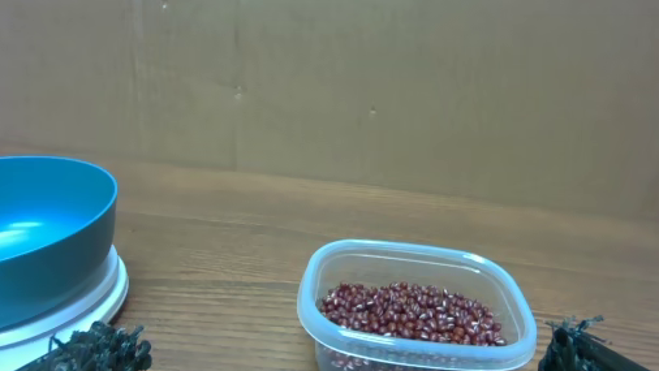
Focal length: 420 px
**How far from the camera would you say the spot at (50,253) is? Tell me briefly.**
The spot at (50,253) sits about 0.260 m away.

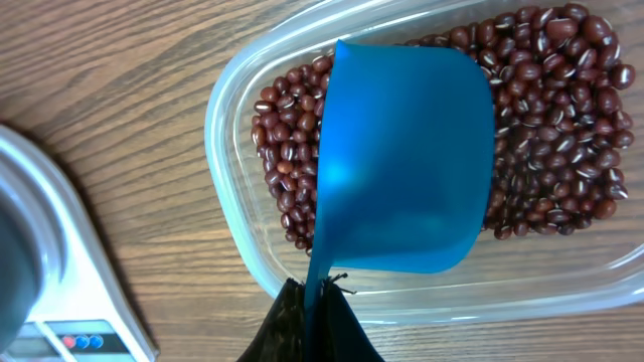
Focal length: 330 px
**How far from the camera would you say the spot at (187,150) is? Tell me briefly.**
The spot at (187,150) sits about 0.204 m away.

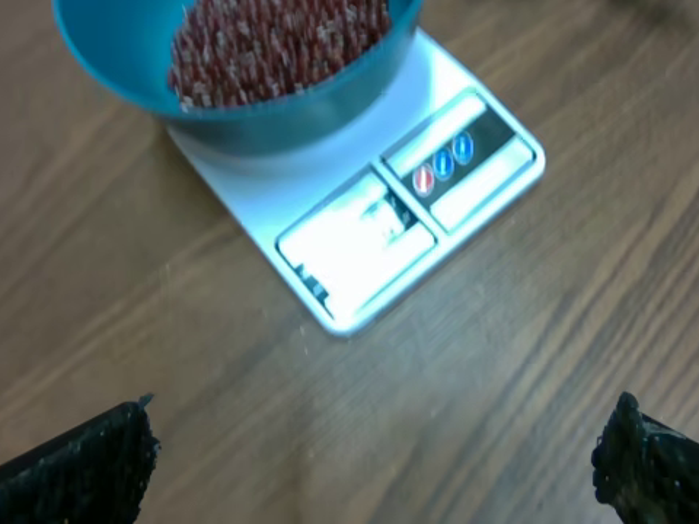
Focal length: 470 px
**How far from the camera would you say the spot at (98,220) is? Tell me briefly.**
The spot at (98,220) sits about 0.293 m away.

